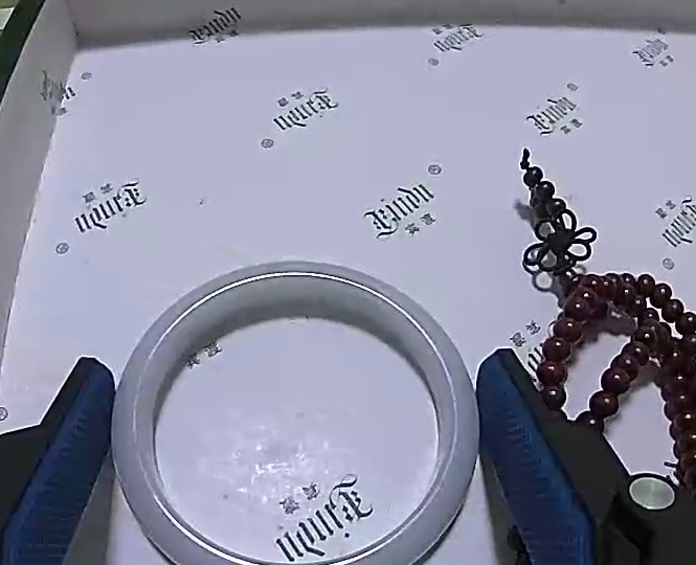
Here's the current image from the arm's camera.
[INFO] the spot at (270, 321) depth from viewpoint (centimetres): 14
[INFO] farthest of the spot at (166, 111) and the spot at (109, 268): spot at (166, 111)
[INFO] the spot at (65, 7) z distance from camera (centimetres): 17
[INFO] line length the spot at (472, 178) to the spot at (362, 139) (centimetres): 3
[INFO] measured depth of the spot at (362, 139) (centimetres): 17
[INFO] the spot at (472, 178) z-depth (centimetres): 16
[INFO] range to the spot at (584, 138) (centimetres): 17
